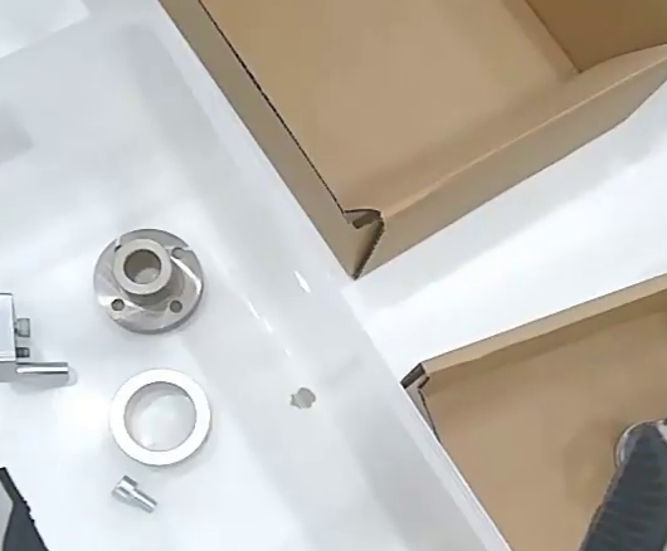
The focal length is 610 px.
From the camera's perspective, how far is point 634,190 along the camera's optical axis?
393 millimetres

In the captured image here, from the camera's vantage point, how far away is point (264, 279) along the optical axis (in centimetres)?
33.9

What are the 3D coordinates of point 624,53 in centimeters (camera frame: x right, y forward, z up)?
(17.4, 38.3, 13.2)

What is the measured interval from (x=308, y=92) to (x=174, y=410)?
0.204 meters

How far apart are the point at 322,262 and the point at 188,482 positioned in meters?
0.138

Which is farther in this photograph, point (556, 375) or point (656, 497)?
point (556, 375)

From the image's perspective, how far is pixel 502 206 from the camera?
37.8 centimetres

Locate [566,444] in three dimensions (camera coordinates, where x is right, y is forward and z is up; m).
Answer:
(0.129, 0.323, -0.094)

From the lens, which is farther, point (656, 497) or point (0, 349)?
point (0, 349)

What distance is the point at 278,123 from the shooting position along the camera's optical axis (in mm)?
305

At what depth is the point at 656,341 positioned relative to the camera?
35.1cm

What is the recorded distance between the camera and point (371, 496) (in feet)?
1.001

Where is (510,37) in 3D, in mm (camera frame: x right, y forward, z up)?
(112, 415, 151)

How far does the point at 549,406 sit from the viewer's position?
330mm

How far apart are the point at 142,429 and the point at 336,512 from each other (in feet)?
0.360

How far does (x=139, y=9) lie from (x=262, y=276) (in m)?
0.136

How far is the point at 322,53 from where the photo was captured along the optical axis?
0.394 m

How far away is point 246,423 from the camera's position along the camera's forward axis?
1.026 ft

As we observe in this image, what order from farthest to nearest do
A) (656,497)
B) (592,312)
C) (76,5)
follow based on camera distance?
1. (76,5)
2. (592,312)
3. (656,497)

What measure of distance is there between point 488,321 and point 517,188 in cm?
9.1

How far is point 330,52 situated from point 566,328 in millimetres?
222

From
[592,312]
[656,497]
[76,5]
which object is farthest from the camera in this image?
[76,5]

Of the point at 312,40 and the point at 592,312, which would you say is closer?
the point at 592,312
